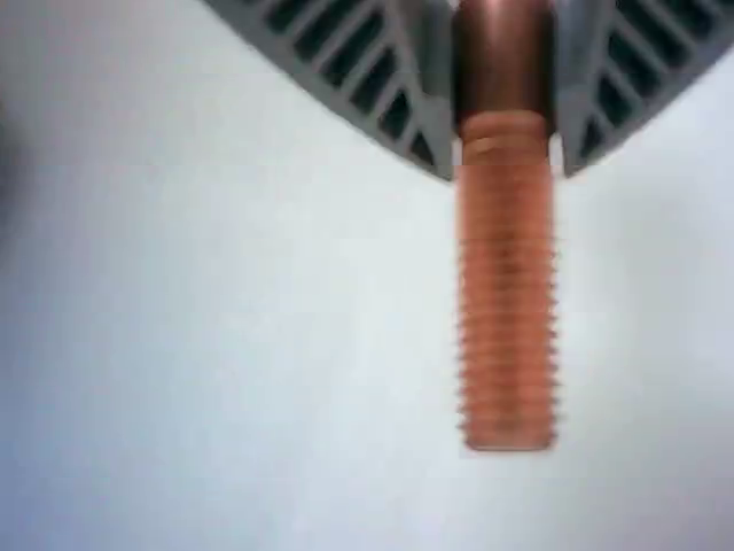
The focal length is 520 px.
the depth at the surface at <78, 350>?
164 millimetres.
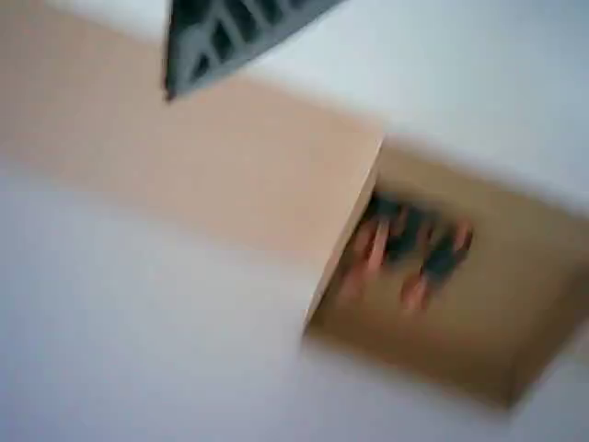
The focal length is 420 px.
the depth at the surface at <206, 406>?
403 millimetres.
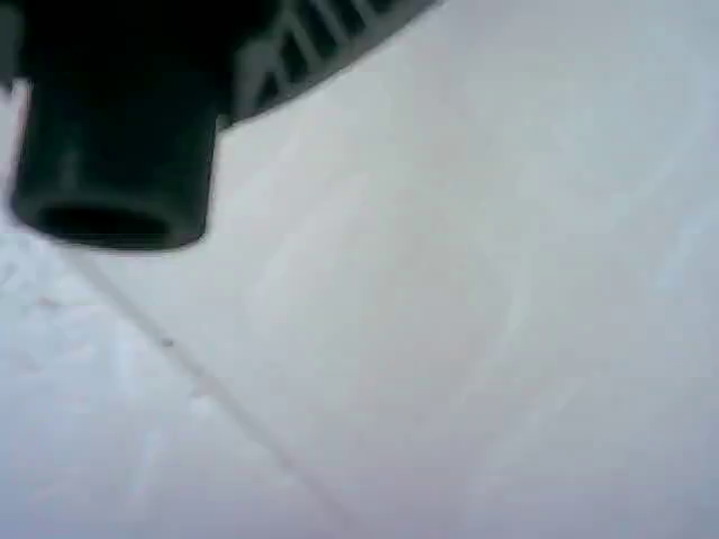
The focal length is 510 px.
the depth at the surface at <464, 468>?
275 millimetres.
